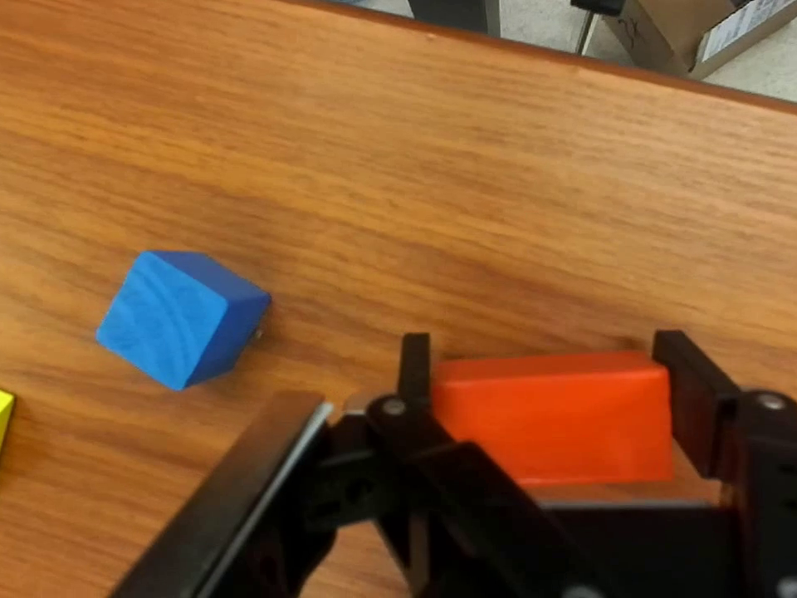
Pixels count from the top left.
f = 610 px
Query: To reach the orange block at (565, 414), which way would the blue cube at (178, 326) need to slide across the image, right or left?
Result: right
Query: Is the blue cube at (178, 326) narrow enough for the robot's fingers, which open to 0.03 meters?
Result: nope
